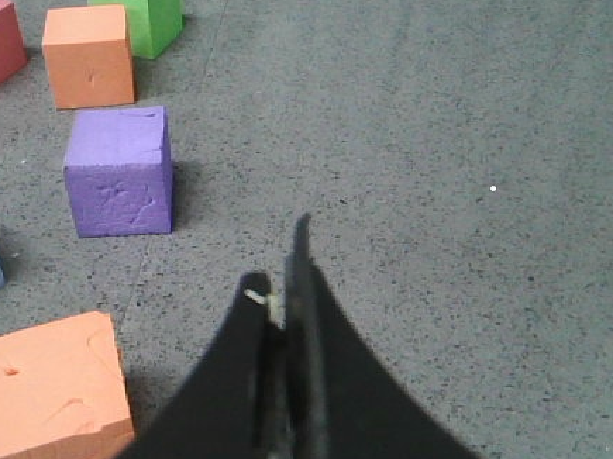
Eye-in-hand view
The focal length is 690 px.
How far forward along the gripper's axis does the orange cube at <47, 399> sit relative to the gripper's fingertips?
It's 0.135 m.
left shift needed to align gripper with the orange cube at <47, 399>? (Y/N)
Y
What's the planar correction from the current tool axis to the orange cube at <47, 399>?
You'd move 0.097 m to the left and 0.135 m down.
